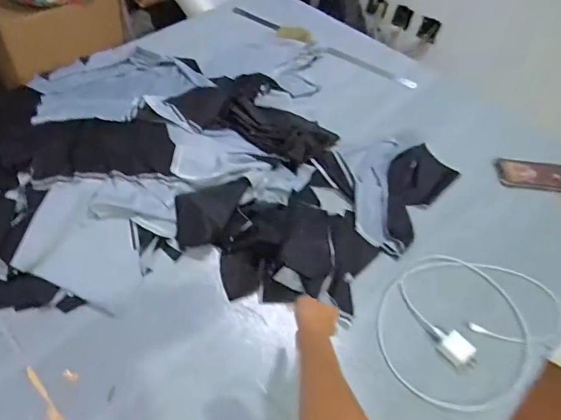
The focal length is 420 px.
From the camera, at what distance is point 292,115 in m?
1.067

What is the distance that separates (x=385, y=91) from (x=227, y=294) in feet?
2.377

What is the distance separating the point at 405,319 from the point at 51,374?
0.612 m

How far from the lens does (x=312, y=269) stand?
2.538ft

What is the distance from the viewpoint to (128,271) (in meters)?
0.749

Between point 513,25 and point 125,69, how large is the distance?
1.367 metres

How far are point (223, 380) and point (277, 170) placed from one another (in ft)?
1.505

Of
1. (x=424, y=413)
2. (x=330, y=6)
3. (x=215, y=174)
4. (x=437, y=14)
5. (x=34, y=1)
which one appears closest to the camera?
(x=424, y=413)

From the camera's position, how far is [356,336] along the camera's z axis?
0.763m

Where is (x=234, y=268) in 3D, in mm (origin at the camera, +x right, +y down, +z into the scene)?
(-90, 112, 793)

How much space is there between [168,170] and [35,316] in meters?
0.382

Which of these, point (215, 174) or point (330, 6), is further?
point (330, 6)

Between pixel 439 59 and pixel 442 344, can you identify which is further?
pixel 439 59

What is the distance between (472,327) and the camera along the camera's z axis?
2.585 feet

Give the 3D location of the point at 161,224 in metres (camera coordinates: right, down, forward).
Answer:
(-0.240, 0.030, 0.813)

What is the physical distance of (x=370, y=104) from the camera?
1.152 m

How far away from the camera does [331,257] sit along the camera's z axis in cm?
79.5

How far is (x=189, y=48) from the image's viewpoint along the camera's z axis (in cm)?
118.5

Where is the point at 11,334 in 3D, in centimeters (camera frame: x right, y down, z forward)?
(-45.9, 21.5, 64.8)

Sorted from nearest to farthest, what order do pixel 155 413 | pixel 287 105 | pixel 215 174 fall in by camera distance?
1. pixel 155 413
2. pixel 215 174
3. pixel 287 105

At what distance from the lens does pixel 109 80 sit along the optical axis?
1.073m

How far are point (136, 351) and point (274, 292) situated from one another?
0.266 meters
